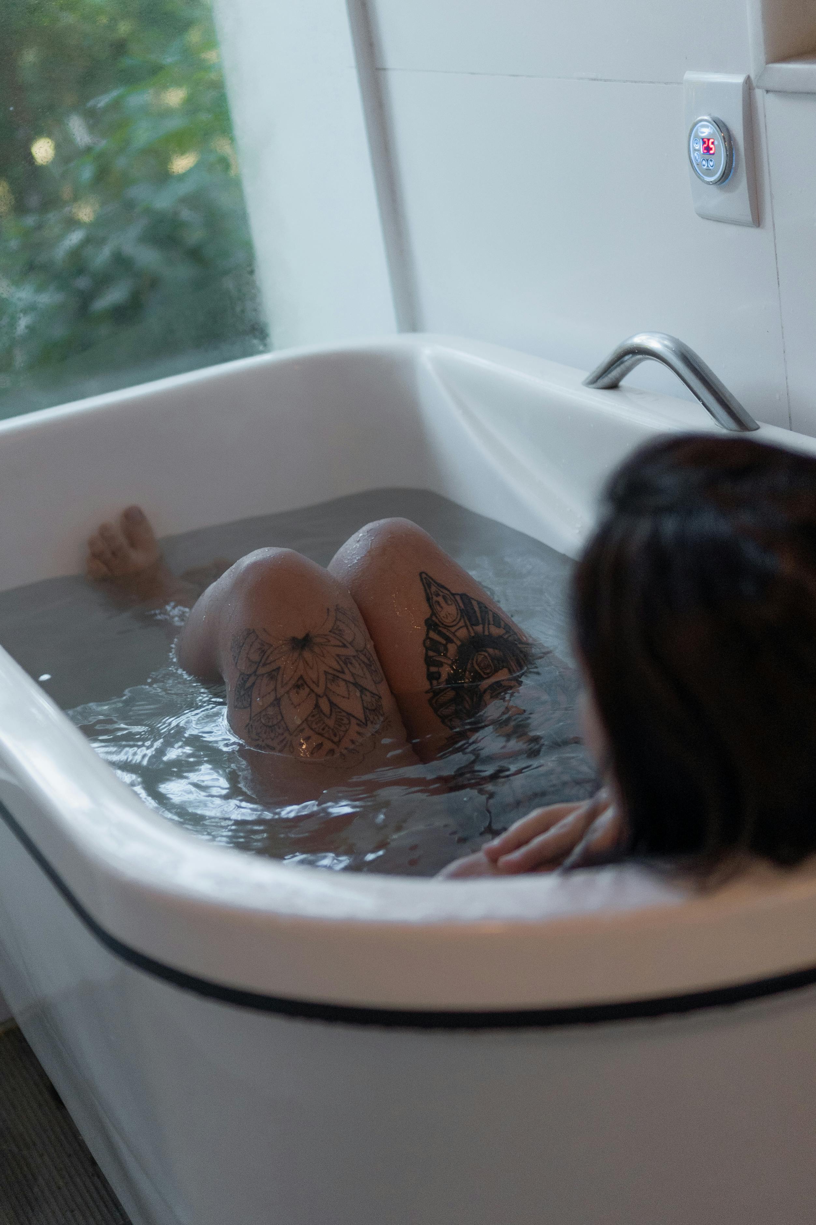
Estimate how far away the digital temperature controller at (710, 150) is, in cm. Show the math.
Edge pixels: (710, 118), (710, 184)
Physical span ~ 7.5 cm
Span in the image = 184 - 118 = 66 px
Focal length ~ 1220 px
Depth = focal length * physical span / span in the image = 1220 * 7.5 / 66 = 138.6 cm
